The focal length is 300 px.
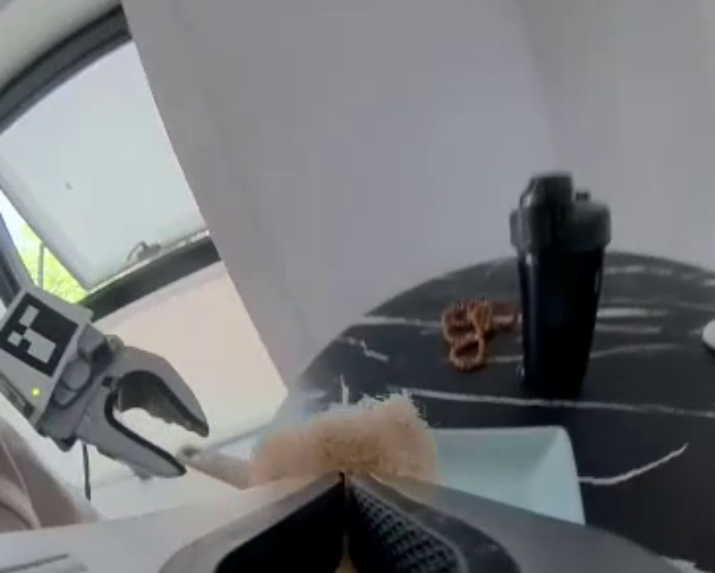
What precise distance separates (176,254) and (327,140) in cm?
67.5

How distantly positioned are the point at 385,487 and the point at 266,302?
2.334ft

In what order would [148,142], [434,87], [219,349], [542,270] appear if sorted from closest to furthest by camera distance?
[542,270] → [434,87] → [148,142] → [219,349]

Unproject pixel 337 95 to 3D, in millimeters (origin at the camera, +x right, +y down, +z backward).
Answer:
(-44, -463, -669)

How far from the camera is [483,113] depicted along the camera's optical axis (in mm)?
761

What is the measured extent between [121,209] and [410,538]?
137.0 cm

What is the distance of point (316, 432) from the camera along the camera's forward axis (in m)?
0.114

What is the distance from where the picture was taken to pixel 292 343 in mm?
788

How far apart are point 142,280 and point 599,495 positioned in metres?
1.291

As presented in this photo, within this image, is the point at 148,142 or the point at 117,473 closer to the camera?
the point at 148,142

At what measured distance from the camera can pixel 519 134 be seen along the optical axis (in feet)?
2.621

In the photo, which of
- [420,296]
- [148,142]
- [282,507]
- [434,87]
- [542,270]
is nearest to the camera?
[282,507]

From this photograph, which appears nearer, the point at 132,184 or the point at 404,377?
the point at 404,377

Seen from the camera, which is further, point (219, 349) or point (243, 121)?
point (219, 349)

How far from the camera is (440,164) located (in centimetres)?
77.5

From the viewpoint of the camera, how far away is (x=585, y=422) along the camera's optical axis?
23.0cm

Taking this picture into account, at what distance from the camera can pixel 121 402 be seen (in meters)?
0.227

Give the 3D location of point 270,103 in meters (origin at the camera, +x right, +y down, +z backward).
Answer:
(-0.197, -0.433, -0.639)

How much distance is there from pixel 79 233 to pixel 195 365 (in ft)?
2.470

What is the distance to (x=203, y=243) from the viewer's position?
3.185ft

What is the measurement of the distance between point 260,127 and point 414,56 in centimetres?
42.8

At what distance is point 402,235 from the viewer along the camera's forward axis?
0.800m

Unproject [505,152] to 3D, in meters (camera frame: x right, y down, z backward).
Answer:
(0.429, -0.399, -0.805)
